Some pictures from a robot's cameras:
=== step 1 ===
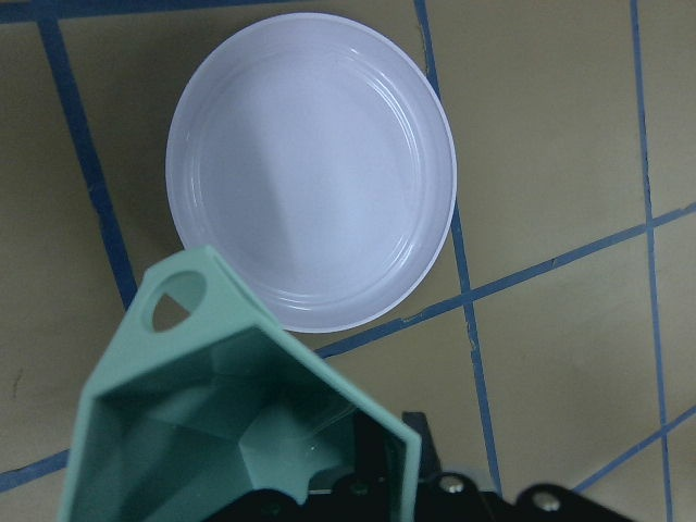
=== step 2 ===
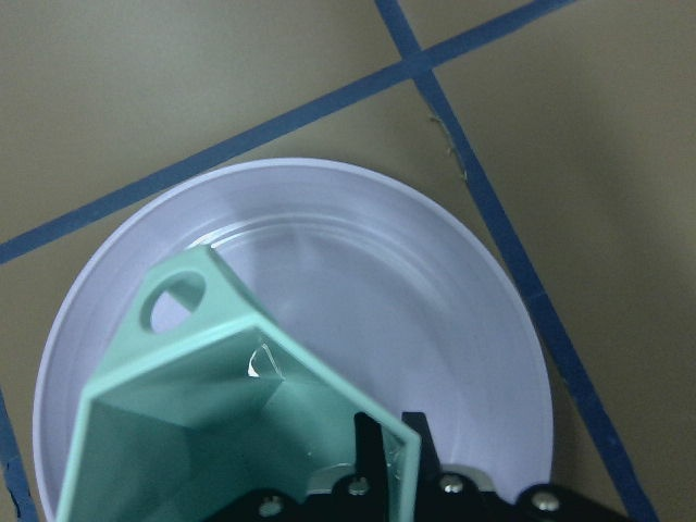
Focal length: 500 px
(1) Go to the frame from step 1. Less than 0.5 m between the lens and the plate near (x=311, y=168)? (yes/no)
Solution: Yes
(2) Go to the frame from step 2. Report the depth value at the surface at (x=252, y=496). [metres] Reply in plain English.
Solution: The image puts the surface at (x=252, y=496) at a depth of 0.106 m.
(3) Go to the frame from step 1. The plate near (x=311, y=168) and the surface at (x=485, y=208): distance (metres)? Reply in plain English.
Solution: A straight line from the plate near (x=311, y=168) to the surface at (x=485, y=208) would be 0.159 m long.
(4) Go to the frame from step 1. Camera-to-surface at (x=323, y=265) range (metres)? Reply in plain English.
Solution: The surface at (x=323, y=265) lies at roughly 0.347 m from the camera.
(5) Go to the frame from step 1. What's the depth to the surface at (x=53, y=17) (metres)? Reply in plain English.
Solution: Measured from the camera, the surface at (x=53, y=17) is 0.265 m away.
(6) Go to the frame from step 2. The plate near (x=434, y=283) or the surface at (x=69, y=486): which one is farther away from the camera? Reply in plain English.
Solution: Between the surface at (x=69, y=486) and the plate near (x=434, y=283), the one that lies farther from the camera is the plate near (x=434, y=283).
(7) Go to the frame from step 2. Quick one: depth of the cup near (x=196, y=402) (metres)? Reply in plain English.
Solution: The camera sees the cup near (x=196, y=402) at a depth of 0.158 m.
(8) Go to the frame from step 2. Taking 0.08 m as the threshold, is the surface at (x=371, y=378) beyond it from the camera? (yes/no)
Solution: Yes
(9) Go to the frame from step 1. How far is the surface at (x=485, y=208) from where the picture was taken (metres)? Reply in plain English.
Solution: The surface at (x=485, y=208) lies at roughly 0.415 m from the camera.
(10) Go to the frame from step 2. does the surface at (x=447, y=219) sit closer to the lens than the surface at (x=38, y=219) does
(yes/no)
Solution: Yes
